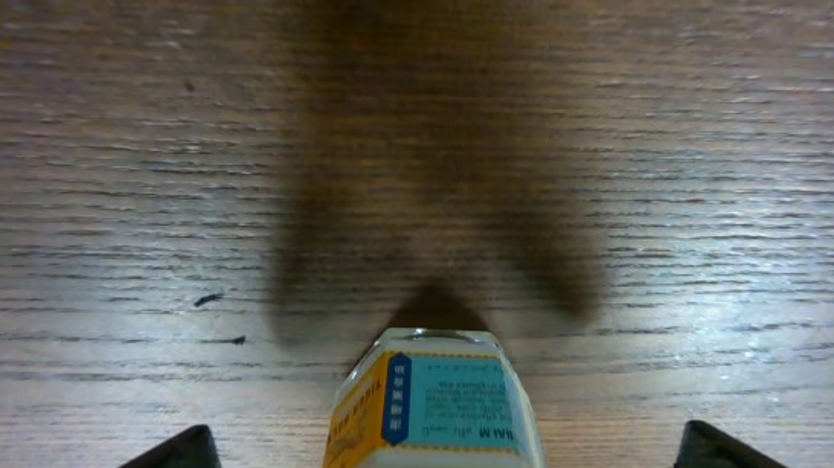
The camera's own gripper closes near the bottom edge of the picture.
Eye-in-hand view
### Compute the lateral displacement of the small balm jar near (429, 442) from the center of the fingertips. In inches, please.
0.1 in to the left

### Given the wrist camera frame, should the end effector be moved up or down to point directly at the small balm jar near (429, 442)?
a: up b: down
a

